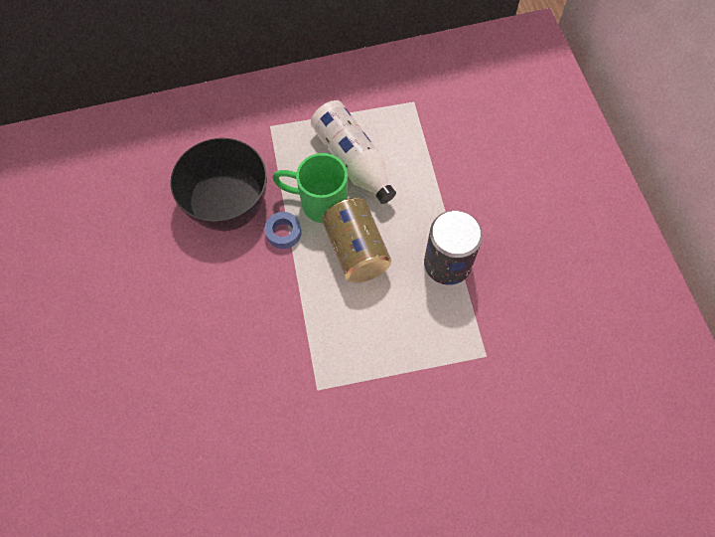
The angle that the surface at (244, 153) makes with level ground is 79 degrees.
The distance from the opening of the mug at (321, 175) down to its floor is 0.08 metres.
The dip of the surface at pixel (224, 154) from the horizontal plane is 75 degrees.
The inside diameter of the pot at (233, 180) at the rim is 0.14 metres.
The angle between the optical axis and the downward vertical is 23 degrees.
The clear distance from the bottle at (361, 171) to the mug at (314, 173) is 0.01 metres.
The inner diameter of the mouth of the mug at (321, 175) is 0.07 metres.
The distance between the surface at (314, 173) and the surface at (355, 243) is 0.16 metres.
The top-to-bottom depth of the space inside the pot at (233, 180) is 0.06 metres.
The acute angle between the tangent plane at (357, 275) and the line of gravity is 1 degree.
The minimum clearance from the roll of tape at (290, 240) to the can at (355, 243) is 0.04 metres.
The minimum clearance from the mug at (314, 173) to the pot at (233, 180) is 0.01 metres.
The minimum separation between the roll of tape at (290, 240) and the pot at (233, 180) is 0.02 metres.
